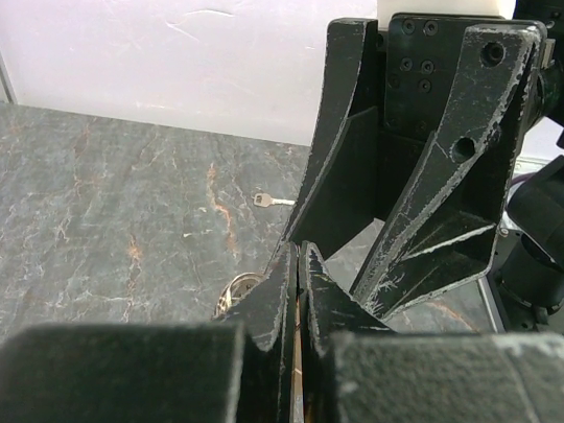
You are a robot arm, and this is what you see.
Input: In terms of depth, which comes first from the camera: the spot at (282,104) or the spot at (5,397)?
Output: spot at (5,397)
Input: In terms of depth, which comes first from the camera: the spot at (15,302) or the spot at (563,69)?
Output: spot at (563,69)
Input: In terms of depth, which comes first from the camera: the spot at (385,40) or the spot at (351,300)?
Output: spot at (351,300)
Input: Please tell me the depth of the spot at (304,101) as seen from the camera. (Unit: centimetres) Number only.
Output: 64.0
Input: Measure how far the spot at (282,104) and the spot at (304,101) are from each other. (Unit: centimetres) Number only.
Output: 3.6
